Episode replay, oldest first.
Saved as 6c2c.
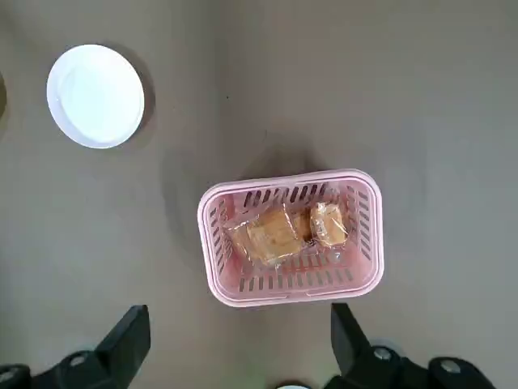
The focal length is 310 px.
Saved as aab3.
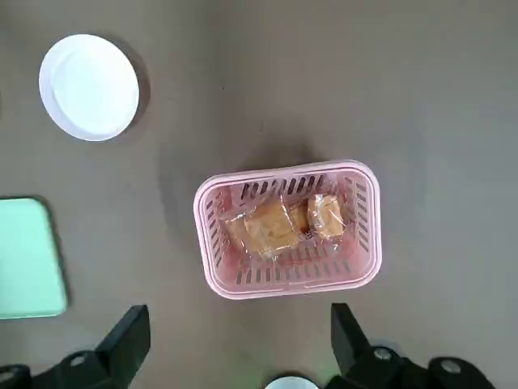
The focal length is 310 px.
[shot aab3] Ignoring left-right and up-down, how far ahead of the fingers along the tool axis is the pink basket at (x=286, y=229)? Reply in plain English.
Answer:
13.4 inches in the pointing direction.
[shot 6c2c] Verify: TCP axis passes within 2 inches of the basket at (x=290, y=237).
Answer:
Nope.
